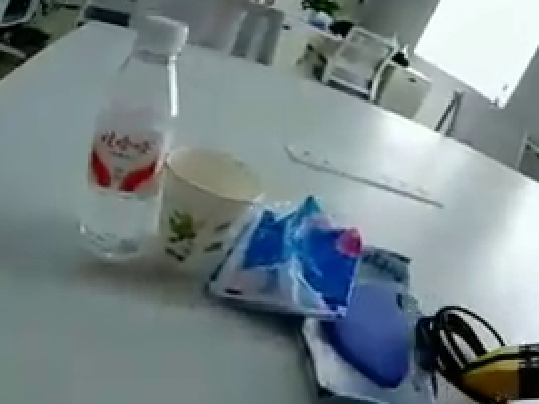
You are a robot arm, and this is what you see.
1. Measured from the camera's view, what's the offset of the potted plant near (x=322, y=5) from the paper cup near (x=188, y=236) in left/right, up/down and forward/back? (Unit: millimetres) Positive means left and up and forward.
[-161, 2230, 2937]
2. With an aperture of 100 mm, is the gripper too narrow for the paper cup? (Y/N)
N
